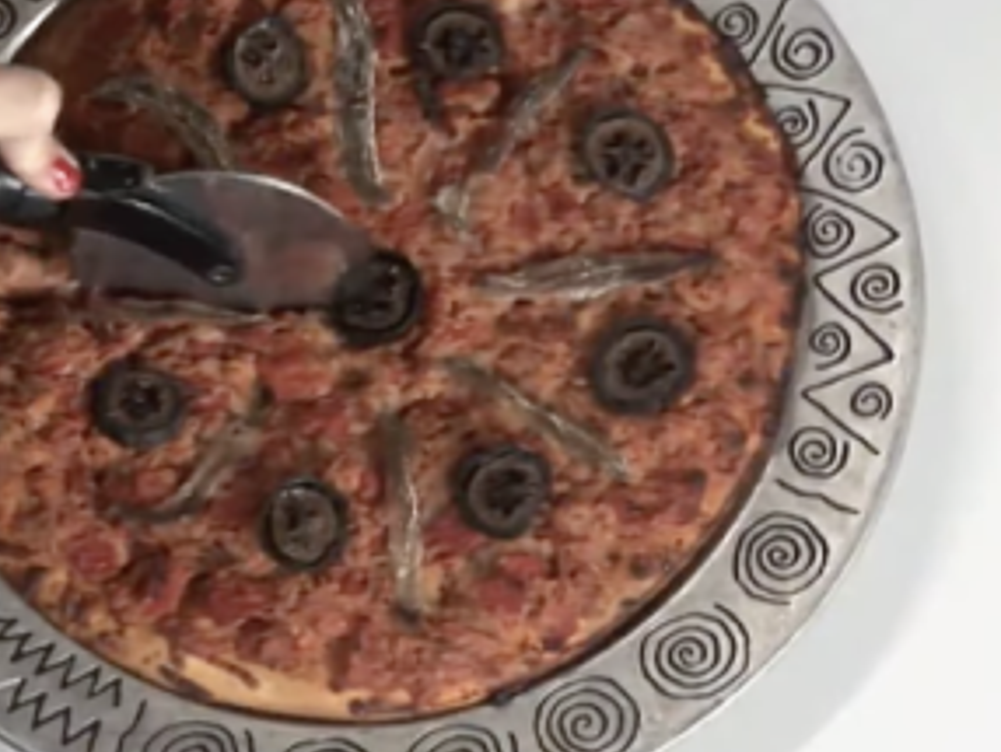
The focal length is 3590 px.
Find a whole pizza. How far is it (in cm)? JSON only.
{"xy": [425, 362], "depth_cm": 119.2}
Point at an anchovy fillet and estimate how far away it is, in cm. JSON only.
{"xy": [355, 85], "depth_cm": 121.1}
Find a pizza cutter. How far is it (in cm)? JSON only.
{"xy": [169, 229], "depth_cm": 118.4}
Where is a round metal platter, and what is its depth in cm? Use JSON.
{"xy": [551, 711], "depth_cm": 117.0}
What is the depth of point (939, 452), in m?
1.227
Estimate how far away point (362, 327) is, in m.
1.194
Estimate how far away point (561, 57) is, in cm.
120.9
